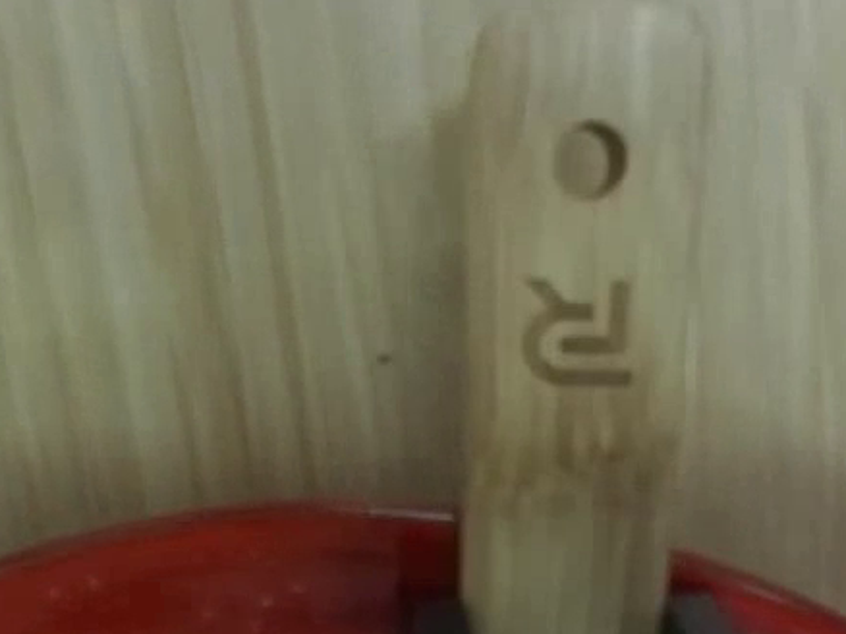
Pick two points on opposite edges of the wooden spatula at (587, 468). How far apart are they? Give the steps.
Actual size ≈ 2.3 cm
Opposite edges: (464, 462), (678, 474)
Apparent size = sqrt((678 - 464)^2 + (474 - 462)^2) = 214 px
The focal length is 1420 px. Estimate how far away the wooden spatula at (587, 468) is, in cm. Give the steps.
Distance = focal length * actual size / apparent size = 1420 * 2.3 / 214 = 15.3 cm
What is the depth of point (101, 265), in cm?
19.3
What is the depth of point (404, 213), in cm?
18.7
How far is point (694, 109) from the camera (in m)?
0.143
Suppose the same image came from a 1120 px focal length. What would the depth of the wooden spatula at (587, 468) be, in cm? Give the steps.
Distance = focal length * actual size / apparent size = 1120 * 2.3 / 214 = 12.0 cm
